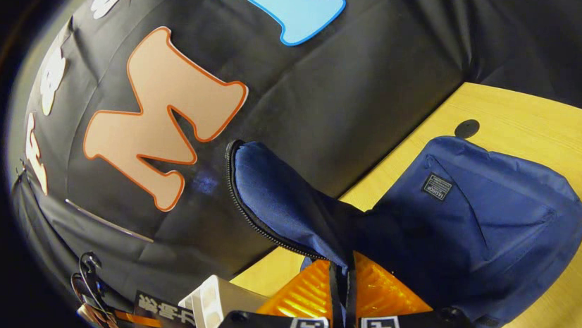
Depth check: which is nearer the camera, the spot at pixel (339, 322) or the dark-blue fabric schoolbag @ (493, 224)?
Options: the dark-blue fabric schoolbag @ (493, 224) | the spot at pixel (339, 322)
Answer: the spot at pixel (339, 322)
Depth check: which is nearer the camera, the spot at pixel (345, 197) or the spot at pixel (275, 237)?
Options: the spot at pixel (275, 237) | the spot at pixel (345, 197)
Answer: the spot at pixel (275, 237)
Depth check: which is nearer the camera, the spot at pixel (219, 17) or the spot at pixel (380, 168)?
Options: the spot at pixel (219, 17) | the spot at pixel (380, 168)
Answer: the spot at pixel (219, 17)
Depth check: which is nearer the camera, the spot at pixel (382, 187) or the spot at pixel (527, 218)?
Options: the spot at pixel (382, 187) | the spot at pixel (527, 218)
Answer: the spot at pixel (527, 218)
